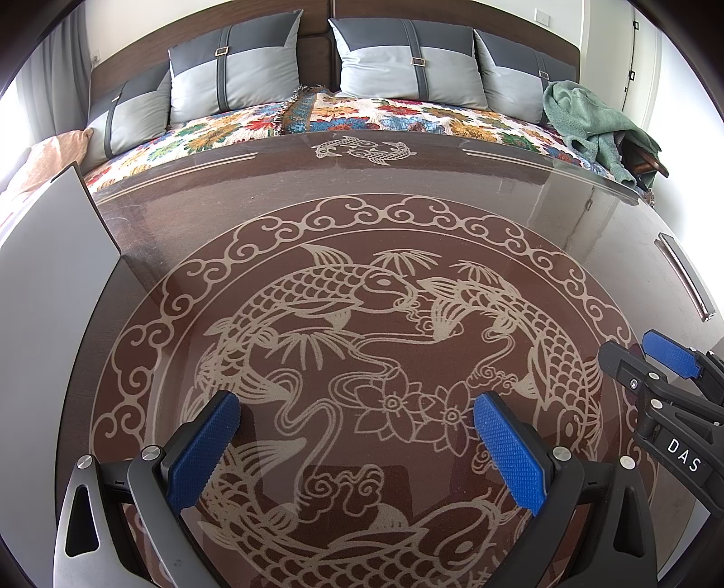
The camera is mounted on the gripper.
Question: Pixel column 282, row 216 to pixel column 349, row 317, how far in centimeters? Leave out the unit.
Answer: 10

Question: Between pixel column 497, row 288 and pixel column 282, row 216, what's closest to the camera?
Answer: pixel column 497, row 288

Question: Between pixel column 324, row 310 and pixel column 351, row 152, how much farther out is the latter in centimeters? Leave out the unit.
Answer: 12

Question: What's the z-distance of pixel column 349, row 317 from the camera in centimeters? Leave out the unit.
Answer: 14

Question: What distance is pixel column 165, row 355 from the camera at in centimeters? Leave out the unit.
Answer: 13

